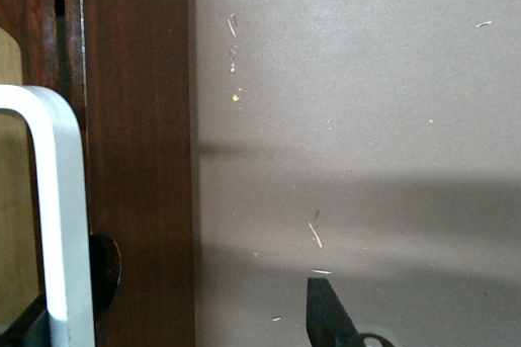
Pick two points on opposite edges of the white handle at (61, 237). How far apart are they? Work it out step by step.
Real size ≈ 8.8 cm
Endpoints: (15, 85), (94, 343)
Size in the image = √((94 - 15)² + (343 - 85)²) = 270 px
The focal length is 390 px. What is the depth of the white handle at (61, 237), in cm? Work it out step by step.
Distance = focal length × real size / size in the image = 390 × 8.8 / 270 = 12.7 cm
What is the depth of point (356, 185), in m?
0.232
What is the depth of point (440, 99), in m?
0.211
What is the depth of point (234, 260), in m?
0.266
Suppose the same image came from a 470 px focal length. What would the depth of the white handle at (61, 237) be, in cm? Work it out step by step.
Distance = focal length × real size / size in the image = 470 × 8.8 / 270 = 15.3 cm
